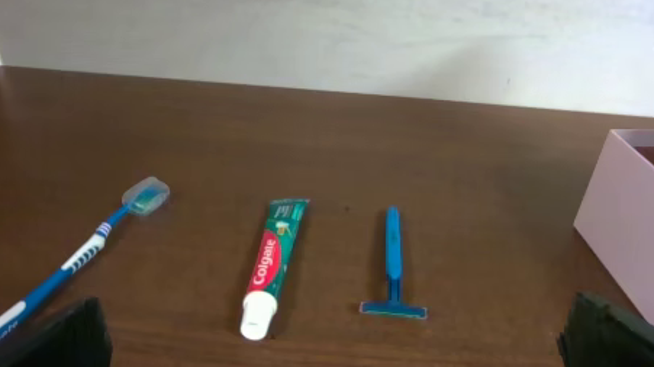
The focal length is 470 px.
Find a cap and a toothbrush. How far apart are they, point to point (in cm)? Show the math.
Cap: at (260, 305), depth: about 28.6 cm
Toothbrush: at (147, 195), depth: about 39.1 cm
Offset across the image: about 12.6 cm
Depth offset = 39.1 - 28.6 = 10.5 cm
Total distance = sqrt(offset across the image^2 + depth offset^2) = sqrt(12.6^2 + 10.5^2) = 16.4 cm
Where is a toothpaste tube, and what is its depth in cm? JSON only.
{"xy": [286, 209], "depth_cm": 38.0}
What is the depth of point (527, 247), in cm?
37.6
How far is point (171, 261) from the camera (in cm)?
34.2
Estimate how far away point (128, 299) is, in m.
0.31
